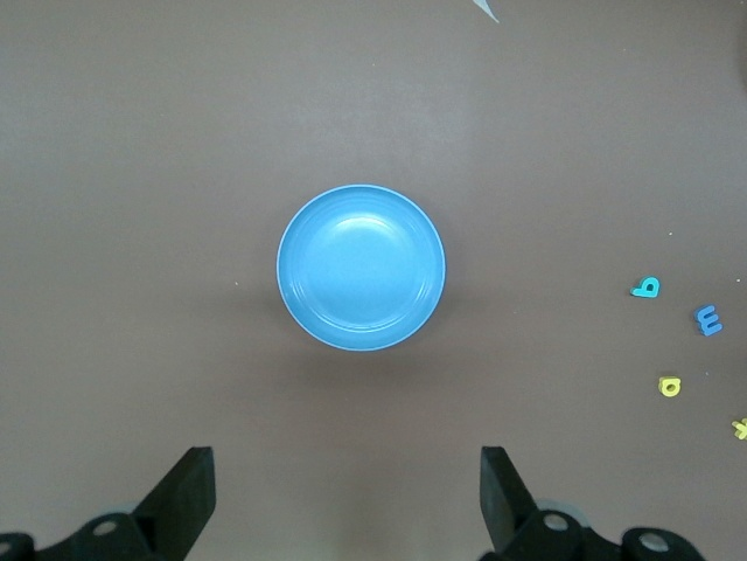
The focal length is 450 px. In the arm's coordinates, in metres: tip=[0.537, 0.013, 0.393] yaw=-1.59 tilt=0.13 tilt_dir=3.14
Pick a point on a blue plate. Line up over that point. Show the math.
Blue plate: pixel (361, 268)
Spot straight below the gripper: (367, 266)
Offset right in the image ≈ -0.008 m
Offset up in the image ≈ -0.001 m
Image right, in the arm's axes = (cos(yaw), sin(yaw)) = (cos(-1.59), sin(-1.59)) = (-0.019, -1.000)
Image up, in the arm's axes = (-sin(yaw), cos(yaw)) = (1.000, -0.019)
Move = offset right · image right + offset up · image up = -0.008 · (-0.019, -1.000) + (-0.001) · (1.000, -0.019) = (-0.001, 0.008) m
Target = tip + move = (0.537, 0.013) + (-0.001, 0.008) = (0.536, 0.021) m
Length of the move = √((-0.001)² + 0.008²) = 0.008 m
Lined up before moving (within 0.02 m)? 0.008 < 0.02, so yes
